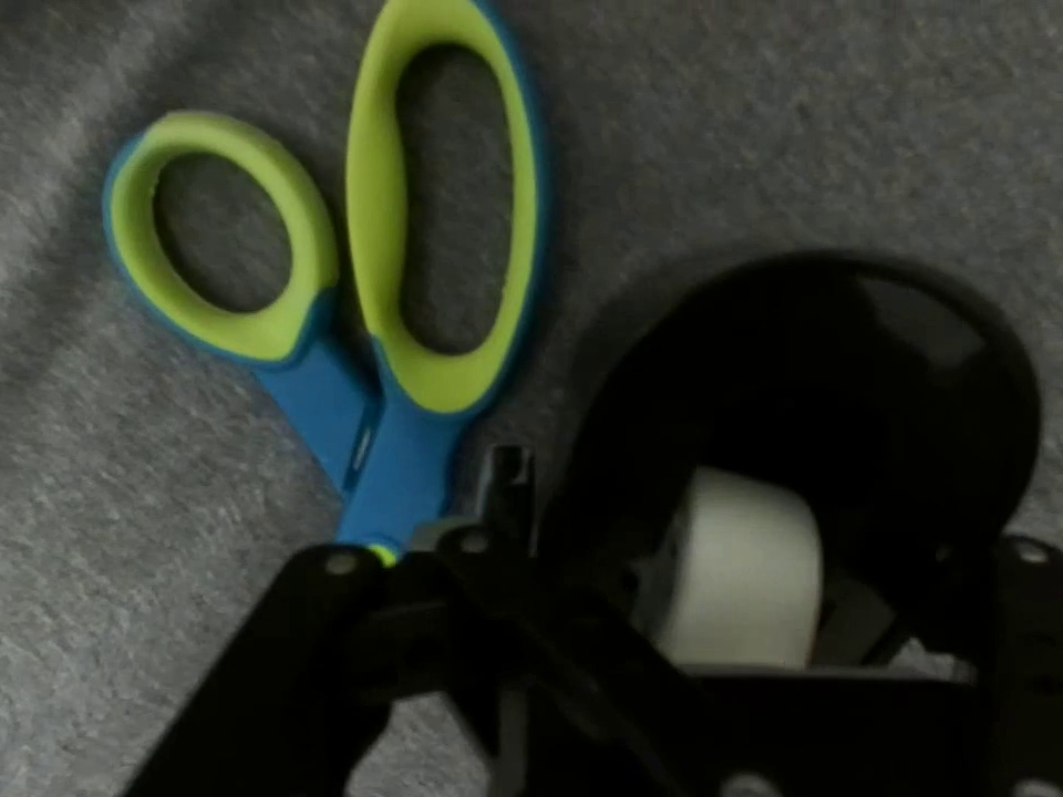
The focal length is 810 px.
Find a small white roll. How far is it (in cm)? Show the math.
Position in the image: (744, 538)
Endpoints: (663, 562), (821, 585)
Size in the image = sqrt((821 - 663)**2 + (585 - 562)**2) = 160 px
True size ~ 2.3 cm
Depth = focal length * true size / size in the image = 810 * 2.3 / 160 = 11.6 cm
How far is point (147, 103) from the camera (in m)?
0.155
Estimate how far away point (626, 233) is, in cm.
16.3
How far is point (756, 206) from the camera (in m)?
0.162
